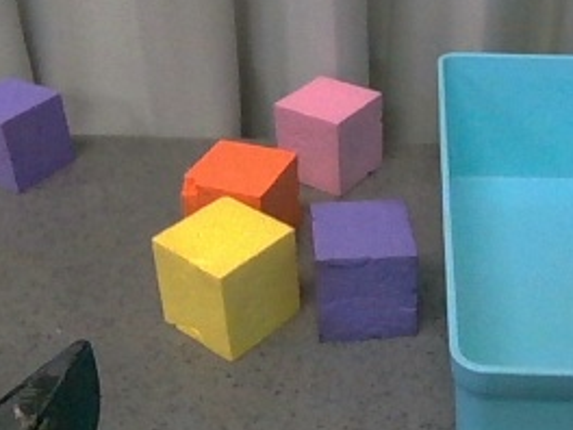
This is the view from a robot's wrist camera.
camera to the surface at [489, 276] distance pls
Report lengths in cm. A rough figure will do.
55 cm.

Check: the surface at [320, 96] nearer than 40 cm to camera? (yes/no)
No.

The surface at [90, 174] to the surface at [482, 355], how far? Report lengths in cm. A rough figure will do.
35 cm.

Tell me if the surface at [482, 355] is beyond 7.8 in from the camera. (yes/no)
Yes.

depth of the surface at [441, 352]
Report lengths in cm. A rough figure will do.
50 cm.

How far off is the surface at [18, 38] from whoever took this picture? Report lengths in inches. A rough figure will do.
28 in.

